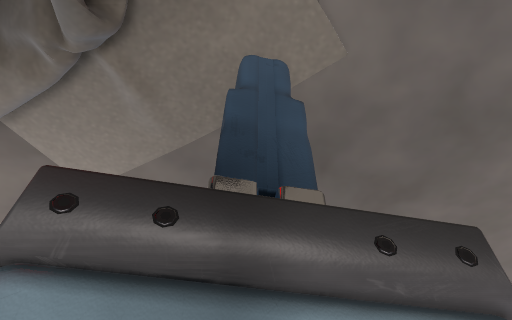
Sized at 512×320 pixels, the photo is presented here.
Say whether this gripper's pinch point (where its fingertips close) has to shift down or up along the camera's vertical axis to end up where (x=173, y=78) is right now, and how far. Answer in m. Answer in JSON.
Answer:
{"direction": "up", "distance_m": 0.021}

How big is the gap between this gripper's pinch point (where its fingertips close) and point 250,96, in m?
0.04

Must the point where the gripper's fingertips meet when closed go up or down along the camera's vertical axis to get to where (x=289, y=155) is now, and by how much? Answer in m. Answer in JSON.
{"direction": "down", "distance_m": 0.032}

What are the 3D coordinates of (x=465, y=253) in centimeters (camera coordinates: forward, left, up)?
(6.9, -4.3, -1.9)

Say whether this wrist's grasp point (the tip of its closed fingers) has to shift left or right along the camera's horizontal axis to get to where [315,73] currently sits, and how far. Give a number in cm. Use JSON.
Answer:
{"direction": "right", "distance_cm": 3.7}

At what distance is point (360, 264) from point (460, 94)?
21.5cm

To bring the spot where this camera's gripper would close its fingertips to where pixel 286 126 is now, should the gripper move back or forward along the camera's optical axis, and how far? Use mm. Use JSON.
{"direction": "back", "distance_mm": 44}

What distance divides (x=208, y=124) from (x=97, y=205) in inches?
7.44

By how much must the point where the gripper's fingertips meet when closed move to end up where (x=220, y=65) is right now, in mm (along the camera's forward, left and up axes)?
(65, 24, 27)

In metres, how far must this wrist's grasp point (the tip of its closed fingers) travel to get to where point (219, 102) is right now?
0.09

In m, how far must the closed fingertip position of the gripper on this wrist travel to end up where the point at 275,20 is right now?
0.07

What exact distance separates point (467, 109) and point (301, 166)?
20.2 centimetres

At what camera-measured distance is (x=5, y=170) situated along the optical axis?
0.928ft

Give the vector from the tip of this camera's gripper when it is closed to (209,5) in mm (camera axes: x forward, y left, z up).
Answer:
(40, 28, 54)

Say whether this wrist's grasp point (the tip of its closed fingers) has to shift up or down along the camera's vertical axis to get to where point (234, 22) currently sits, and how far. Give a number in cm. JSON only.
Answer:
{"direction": "up", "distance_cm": 4.7}

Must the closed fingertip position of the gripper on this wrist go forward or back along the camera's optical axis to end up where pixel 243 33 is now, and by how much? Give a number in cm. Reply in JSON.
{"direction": "forward", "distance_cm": 5.1}

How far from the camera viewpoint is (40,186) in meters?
0.06

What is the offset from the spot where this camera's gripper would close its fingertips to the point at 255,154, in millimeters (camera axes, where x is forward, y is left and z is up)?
(-57, 2, -31)

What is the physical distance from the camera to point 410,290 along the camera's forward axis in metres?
0.06

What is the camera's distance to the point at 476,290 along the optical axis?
0.06 m
